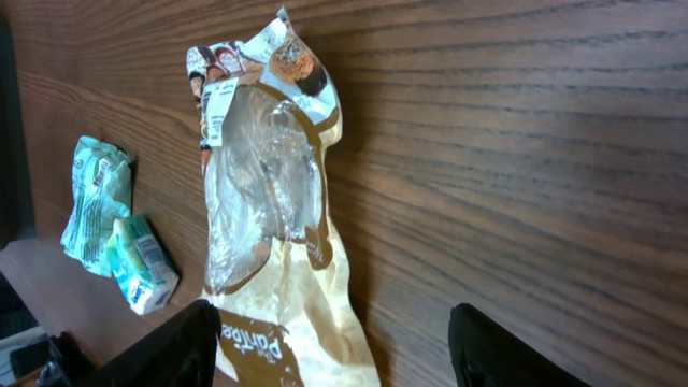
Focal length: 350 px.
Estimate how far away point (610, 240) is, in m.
0.124
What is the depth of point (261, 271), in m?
0.198
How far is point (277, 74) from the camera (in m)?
0.161
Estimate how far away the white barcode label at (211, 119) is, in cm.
20.0
